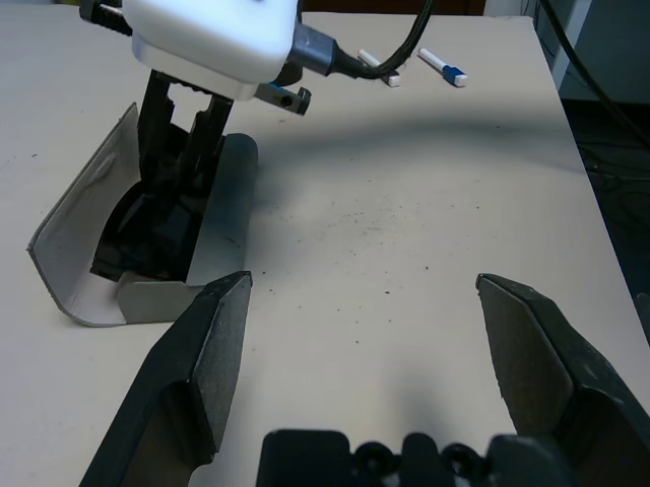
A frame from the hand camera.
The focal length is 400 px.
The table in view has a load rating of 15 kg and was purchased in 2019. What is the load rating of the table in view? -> 15 kg
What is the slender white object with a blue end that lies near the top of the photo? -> A marker pen
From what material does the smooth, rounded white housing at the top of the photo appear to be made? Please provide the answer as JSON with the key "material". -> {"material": "plastic"}
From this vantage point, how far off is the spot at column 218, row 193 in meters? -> 0.232m
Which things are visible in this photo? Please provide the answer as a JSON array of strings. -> ["white tabletop", "dark gripper jaws", "white device with black fingers", "grey open scoop-shaped container", "markers", "black cables", "small dark specks"]
